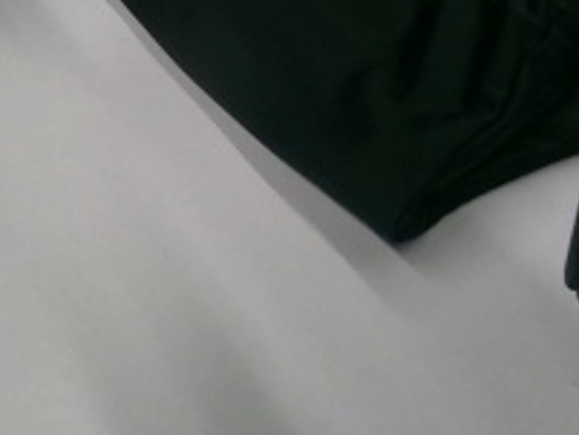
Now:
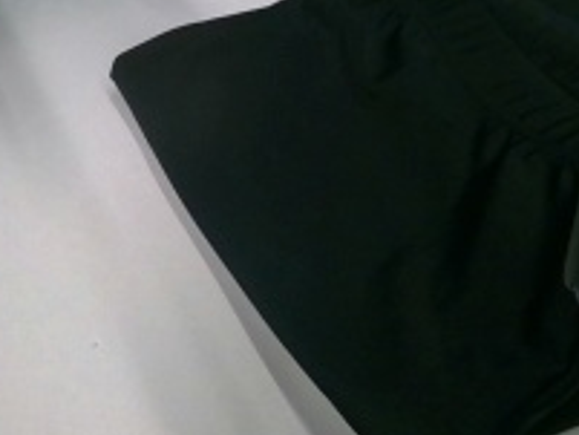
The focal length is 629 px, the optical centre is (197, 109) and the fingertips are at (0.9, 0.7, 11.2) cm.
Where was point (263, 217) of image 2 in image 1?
[242, 55]
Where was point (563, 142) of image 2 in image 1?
out of view
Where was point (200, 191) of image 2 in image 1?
[183, 46]
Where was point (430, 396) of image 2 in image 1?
[392, 150]
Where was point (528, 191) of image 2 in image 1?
[466, 9]
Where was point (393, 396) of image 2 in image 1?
[361, 156]
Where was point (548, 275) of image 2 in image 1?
[483, 59]
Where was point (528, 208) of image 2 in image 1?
[466, 20]
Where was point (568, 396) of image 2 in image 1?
[502, 139]
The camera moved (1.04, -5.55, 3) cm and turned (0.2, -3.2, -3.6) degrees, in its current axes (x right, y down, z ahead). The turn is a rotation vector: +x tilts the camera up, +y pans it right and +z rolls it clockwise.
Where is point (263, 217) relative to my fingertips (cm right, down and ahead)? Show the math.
Same point in image 1: (242, 55)
Lens distortion: small
With the camera's turn undone = (242, 55) rotated by (-0.2, 3.2, 3.6) degrees = (281, 61)
Disparity in y = 61 - 217 = -156 px
Pixels from centre = 61 - 109 = -48 px
Depth = (focal length * move down - pixels from centre * move ahead) / disparity = (629 * (-5.55) - (-48) * 3) / (-156) = (-3490.95 - (-144)) / (-156) = -3346.95 / (-156) = 21.5 cm
Right of the camera = (x - centre x) * depth / focal length = (263 - 197) * 21.5 / 629 = 2.3 cm
Down from the camera = (y - centre y) * depth / focal length = (217 - 109) * 21.5 / 629 = 3.7 cm
Offset = (right, down, depth) - fingertips = (2.3, 3.7, 21.5) - (0.9, 0.7, 11.2) = (1.4, 3.0, 10.3) cm
Between the fingers? no
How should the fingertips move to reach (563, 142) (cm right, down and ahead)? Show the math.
Same point in image 1: out of view, so can't triangulate
Depth: about 20.1 cm
Right of the camera = (x - centre x) * depth / focal length = (563 - 197) * 20.1 / 629 = 11.7 cm
Down from the camera = (y - centre y) * depth / focal length = (142 - 109) * 20.1 / 629 = 1.1 cm
Offset = (right, down, depth) - fingertips = (11.7, 1.1, 20.1) - (0.9, 0.7, 11.2) = (10.8, 0.4, 8.9) cm
Between the fingers? no
